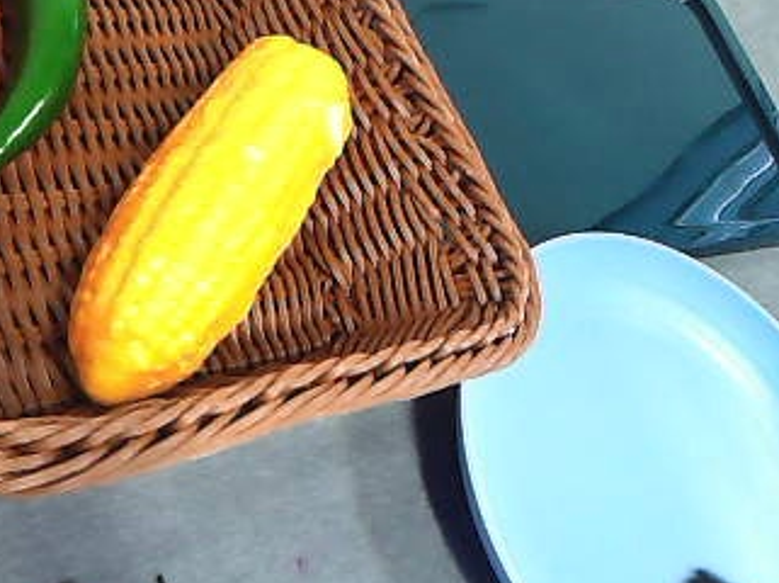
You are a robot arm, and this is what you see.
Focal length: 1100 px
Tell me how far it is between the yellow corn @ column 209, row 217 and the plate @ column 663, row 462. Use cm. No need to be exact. Straight line: 21 cm.
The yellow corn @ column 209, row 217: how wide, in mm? 44 mm or so.
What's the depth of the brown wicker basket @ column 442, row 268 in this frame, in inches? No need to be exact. It's 14 in away.
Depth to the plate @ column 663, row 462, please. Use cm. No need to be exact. Looks like 43 cm.
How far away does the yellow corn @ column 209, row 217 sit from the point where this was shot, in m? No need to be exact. Estimated at 0.30 m.
